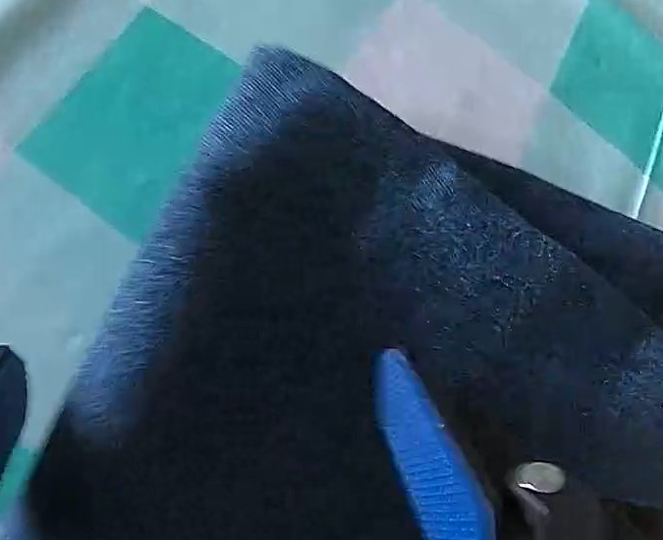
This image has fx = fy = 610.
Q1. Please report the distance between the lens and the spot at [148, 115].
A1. 0.149m

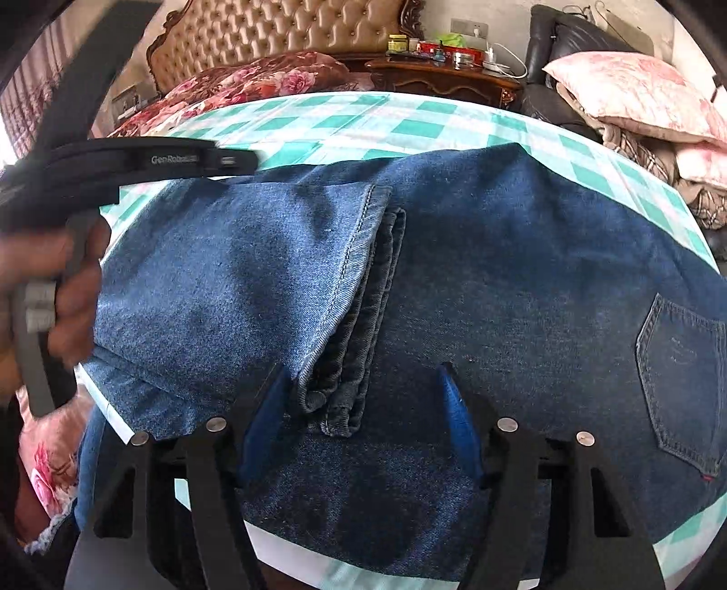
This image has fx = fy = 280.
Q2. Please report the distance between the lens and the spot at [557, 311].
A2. 0.129m

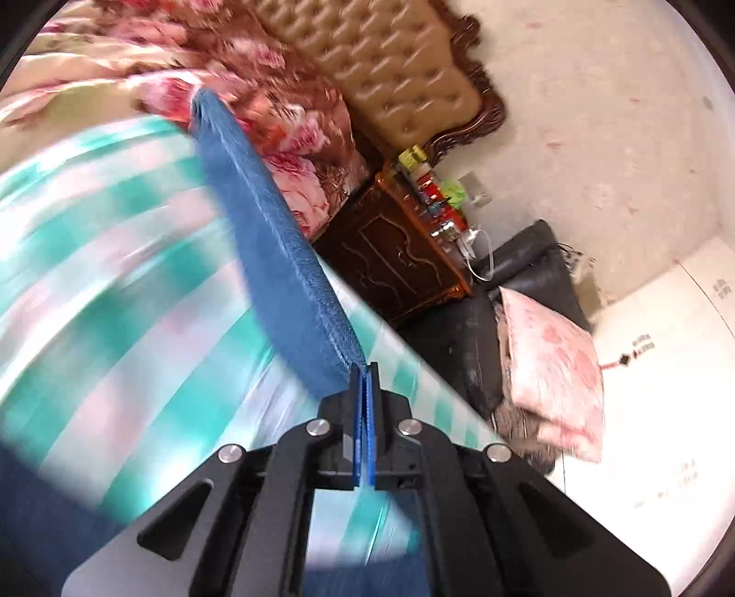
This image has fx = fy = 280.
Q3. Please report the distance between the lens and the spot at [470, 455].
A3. 0.066m

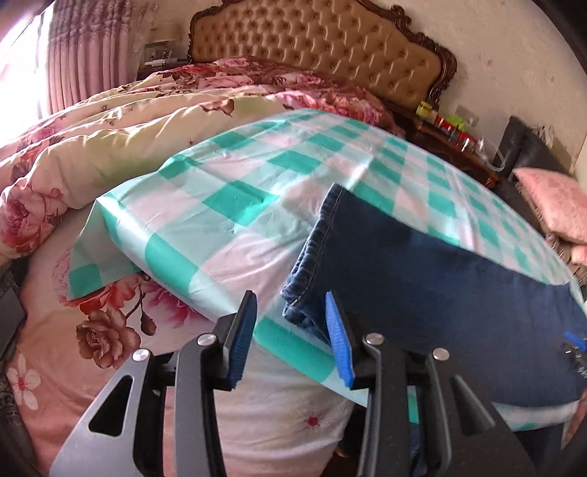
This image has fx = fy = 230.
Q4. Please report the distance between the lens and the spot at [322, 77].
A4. 1.015m

